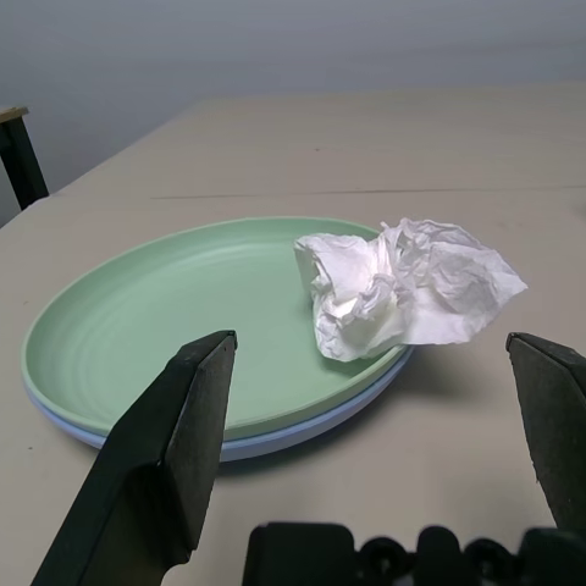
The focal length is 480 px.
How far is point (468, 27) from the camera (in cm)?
113.7
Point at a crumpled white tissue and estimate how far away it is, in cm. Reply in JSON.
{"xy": [405, 282], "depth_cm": 16.9}
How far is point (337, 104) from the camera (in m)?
0.83
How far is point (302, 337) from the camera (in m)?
0.24
